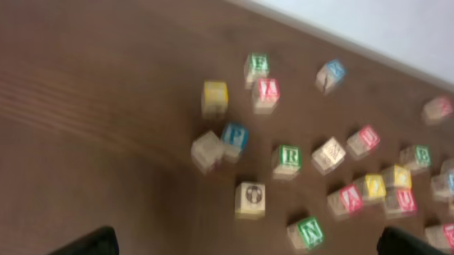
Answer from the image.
Suppose the gripper doesn't move. Would the soccer-ball cube at 208,146 need to move left to come in line with it? Nope
Horizontally in the frame, is the blue-faced cube at 236,134 to the right or left of the hand? Left
